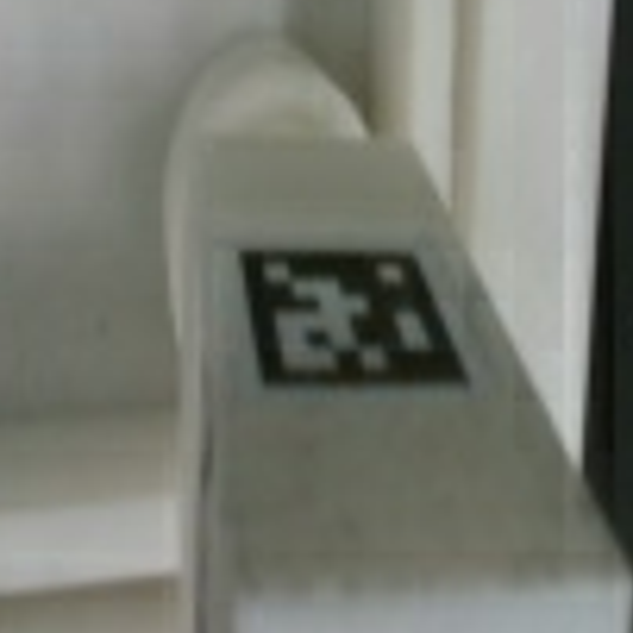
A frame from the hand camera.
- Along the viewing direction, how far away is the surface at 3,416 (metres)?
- Approximately 0.162 metres.
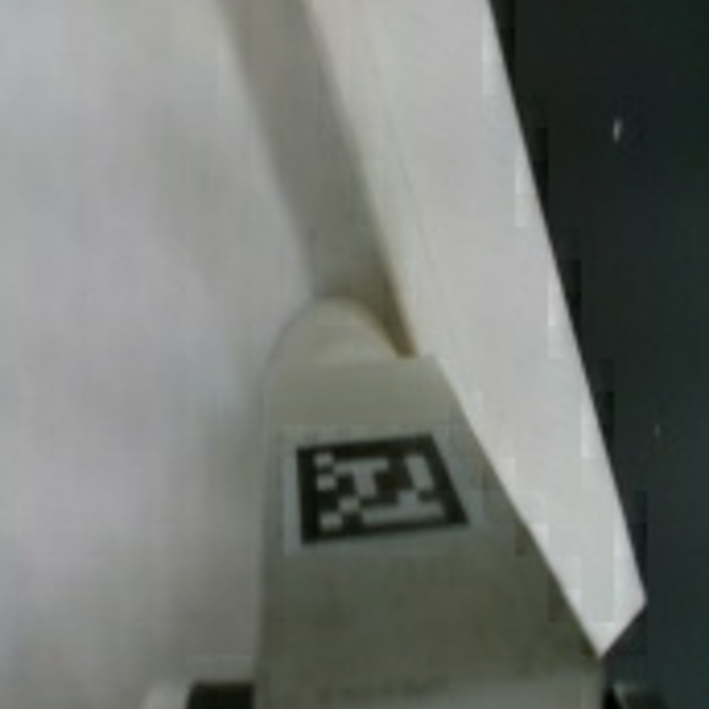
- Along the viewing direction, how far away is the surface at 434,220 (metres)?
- Approximately 0.117 metres.
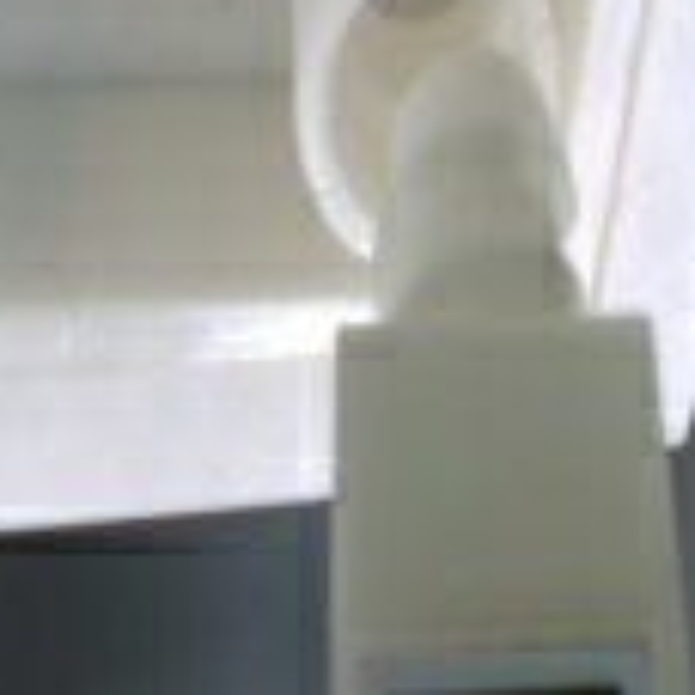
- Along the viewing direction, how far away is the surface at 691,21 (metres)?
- Approximately 0.119 metres.
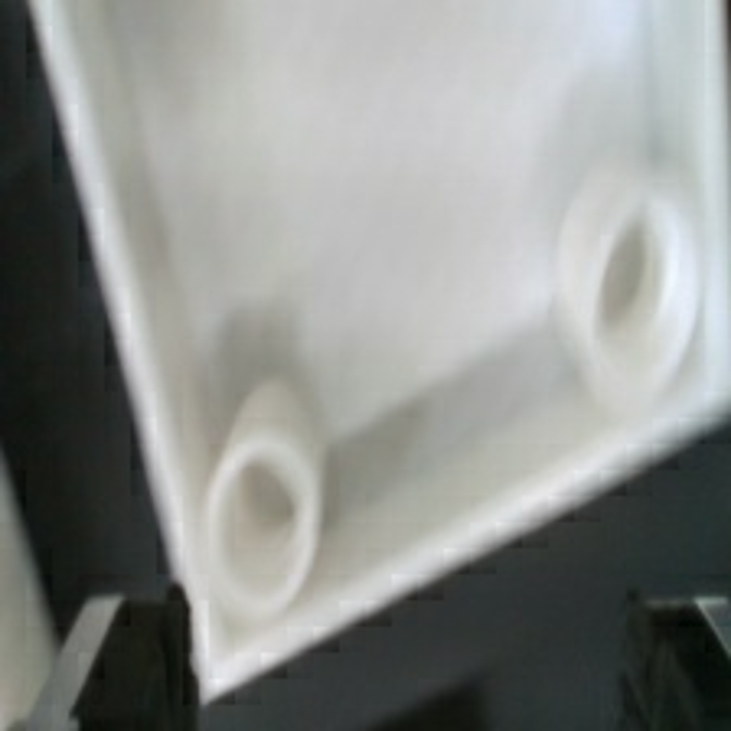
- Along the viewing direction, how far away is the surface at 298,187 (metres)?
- Approximately 0.166 metres.
